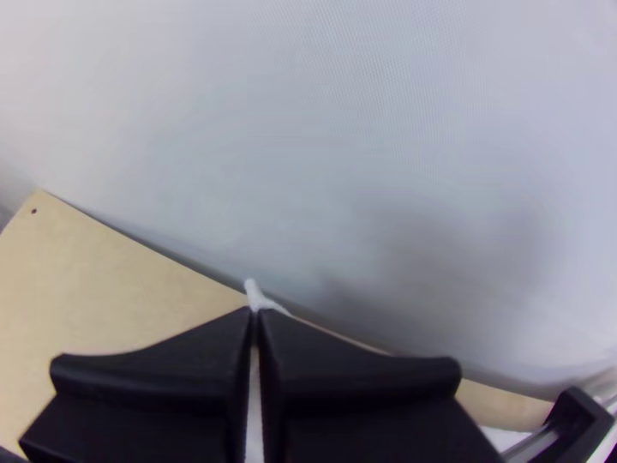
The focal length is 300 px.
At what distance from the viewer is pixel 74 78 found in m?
0.13

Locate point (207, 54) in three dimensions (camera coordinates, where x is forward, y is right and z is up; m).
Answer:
(0.112, -0.042, 0.082)

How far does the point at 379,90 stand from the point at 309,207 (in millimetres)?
80

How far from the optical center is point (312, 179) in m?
0.16

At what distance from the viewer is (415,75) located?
0.10 metres

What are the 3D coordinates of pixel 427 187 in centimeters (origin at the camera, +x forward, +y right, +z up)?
(14.2, 6.1, 2.2)

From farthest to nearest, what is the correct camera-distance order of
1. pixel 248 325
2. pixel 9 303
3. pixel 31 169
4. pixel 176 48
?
1. pixel 31 169
2. pixel 9 303
3. pixel 176 48
4. pixel 248 325

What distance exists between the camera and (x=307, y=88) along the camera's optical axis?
0.390 feet

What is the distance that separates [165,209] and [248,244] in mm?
69

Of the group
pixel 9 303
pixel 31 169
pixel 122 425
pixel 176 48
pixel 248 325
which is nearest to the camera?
pixel 122 425

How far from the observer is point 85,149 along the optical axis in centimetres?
17.4

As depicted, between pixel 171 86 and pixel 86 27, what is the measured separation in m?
0.07

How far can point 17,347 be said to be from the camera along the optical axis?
13.7cm

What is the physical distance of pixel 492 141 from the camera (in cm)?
11.3

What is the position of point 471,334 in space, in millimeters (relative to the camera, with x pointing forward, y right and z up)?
(231, 154, -91)

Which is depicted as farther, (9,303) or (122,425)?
(9,303)

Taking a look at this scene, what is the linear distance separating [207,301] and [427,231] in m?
0.17

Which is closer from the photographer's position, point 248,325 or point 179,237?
point 248,325

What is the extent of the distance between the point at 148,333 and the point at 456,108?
0.777 feet

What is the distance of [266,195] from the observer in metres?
0.17

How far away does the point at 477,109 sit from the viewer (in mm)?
104

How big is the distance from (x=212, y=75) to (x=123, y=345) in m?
0.19

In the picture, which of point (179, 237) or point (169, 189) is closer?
point (169, 189)
